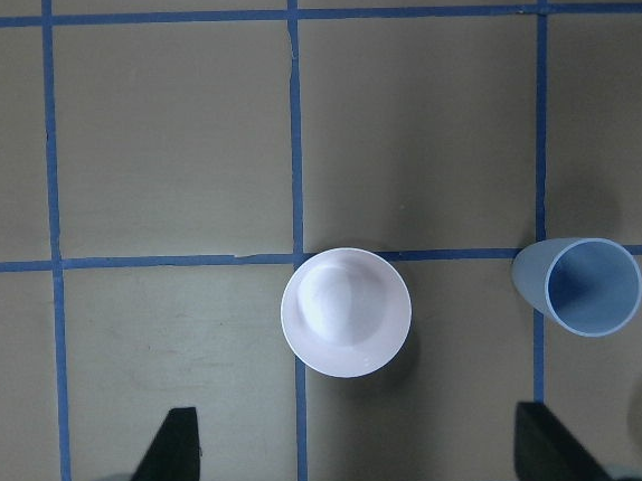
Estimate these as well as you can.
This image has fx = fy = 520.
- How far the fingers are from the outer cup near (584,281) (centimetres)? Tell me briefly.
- 40.3 cm in a straight line.
